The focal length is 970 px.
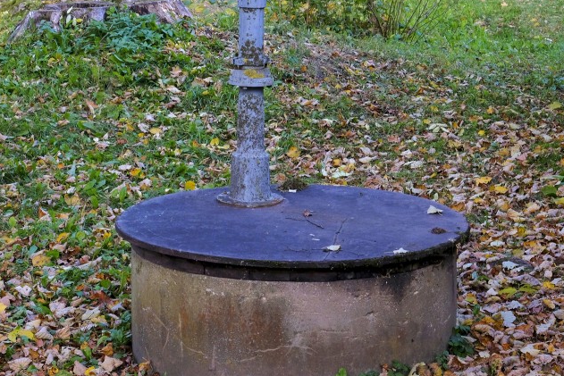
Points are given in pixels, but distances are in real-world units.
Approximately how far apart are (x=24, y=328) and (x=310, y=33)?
260 inches

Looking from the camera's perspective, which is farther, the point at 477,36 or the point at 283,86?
the point at 477,36

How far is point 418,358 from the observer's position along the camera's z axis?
4604 mm

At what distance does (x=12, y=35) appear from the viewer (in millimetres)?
9967

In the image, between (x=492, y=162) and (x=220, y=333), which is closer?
(x=220, y=333)

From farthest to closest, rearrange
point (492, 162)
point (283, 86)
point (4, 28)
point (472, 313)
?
1. point (4, 28)
2. point (283, 86)
3. point (492, 162)
4. point (472, 313)

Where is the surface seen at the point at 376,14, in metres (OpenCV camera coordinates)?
(1.17, -2.15, 11.92)

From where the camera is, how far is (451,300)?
4755 millimetres

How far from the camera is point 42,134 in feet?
26.4

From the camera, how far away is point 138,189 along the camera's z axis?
7092 mm

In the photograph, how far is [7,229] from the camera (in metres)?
6.51

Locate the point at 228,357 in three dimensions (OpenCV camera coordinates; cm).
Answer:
(-25, 78, 444)

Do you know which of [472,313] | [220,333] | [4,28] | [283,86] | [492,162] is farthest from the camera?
[4,28]

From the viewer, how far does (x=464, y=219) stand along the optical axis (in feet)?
16.0

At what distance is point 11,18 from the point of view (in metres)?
11.7

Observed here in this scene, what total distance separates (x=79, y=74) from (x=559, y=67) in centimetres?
503

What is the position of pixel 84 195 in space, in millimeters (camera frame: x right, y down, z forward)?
(-1438, 52, 7023)

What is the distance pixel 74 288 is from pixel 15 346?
672 millimetres

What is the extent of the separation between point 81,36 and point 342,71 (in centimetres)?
265

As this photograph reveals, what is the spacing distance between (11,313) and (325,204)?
1857mm

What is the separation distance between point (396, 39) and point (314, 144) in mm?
4025

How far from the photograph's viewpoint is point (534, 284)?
557 cm

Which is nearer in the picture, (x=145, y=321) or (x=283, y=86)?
(x=145, y=321)
